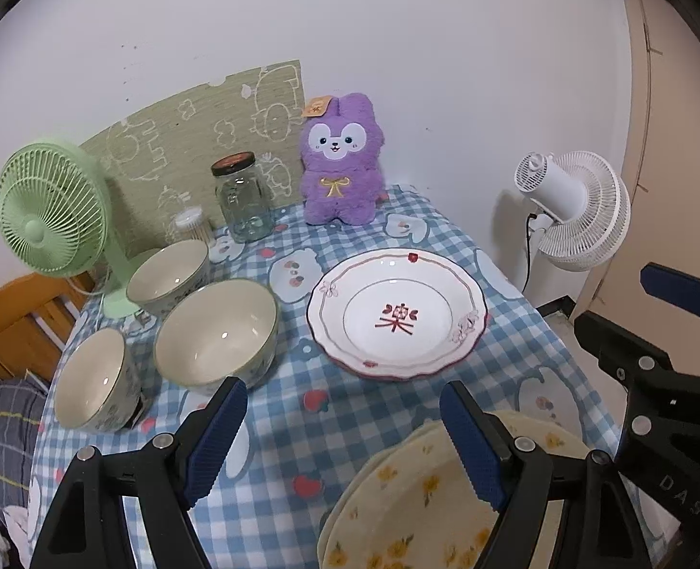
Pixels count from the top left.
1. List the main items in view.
Bowls, plates, a glass jar, a purple plush toy, a green fan, a white fan and a checked tablecloth.
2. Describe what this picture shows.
A gripper's view of a table with a checked cloth, holding bowls, plates, a jar and a plush toy, with a green fan on the left and a white fan on the right.
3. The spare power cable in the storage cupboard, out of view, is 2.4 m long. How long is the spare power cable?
2.4 m
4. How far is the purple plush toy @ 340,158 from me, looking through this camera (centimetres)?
42.1 centimetres.
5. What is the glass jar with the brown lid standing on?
It's standing on the table with the blue and white checked cloth.
